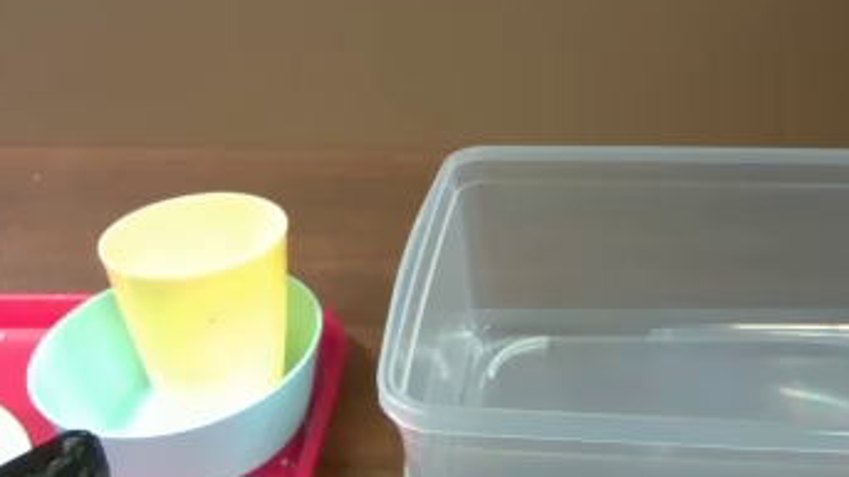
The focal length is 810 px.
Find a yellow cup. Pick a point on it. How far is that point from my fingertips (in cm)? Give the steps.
Where the fingertips would meet: pixel (493, 472), depth ≈ 9.5 cm
Yellow cup: pixel (191, 253), depth ≈ 33.6 cm
Ahead = object depth − fingertip depth = 33.6 − 9.5 = 24.1 cm
Right of the fingertips ≈ -12.7 cm
Down from the fingertips ≈ -0.3 cm
Total distance = √(ahead² + right² + down²) = √(24.1² + (-12.7)² + (-0.3)²) = 27.2 cm
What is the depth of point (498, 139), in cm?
62.9
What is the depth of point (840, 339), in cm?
40.4
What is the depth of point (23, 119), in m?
0.651
